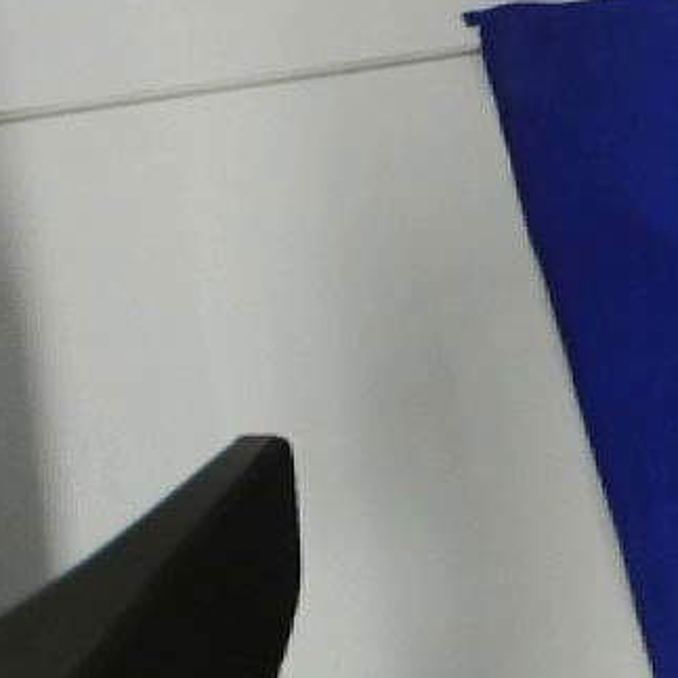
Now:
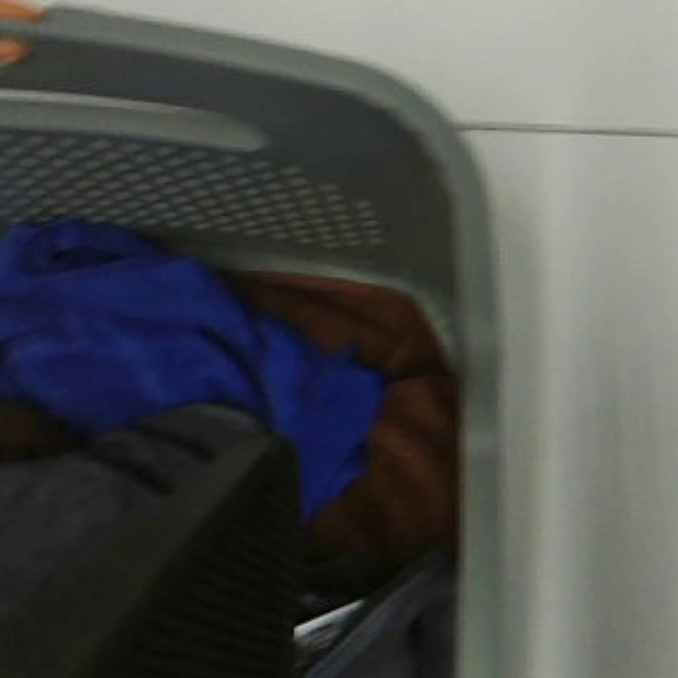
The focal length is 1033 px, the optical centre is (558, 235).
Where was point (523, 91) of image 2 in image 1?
out of view
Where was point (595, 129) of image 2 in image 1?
[91, 101]
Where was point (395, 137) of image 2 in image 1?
out of view
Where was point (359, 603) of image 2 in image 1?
out of view
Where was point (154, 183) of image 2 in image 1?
out of view
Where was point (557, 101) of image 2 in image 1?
[29, 72]
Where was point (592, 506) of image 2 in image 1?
hidden
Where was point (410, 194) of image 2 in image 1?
out of view
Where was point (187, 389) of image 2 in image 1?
out of view
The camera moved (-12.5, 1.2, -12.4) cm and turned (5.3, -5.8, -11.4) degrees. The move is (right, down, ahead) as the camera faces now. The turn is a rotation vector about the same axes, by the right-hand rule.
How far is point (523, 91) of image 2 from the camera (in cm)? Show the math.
In image 1: out of view, so can't triangulate
Depth by eye ≈ 48.3 cm
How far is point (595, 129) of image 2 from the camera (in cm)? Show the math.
In image 1: (91, 101)
Lens distortion: small
Without the rotation = (91, 101) rotated by (-5.3, 5.8, 11.4) degrees = (240, 125)
Parallax in x = 240 - 595 = -355 px
Pixels from centre = 240 - 558 = -318 px
Depth = (focal length * move right - pixels from centre * move ahead) / parallax = (1033 * (-12.5) - (-318) * (-12.4)) / (-355) = (-12912.5 - 3943.2) / (-355) = -16855.7 / (-355) = 47.5 cm
